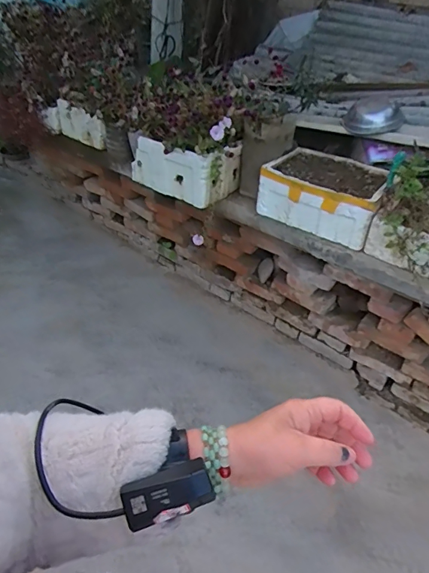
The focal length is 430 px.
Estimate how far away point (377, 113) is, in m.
1.494
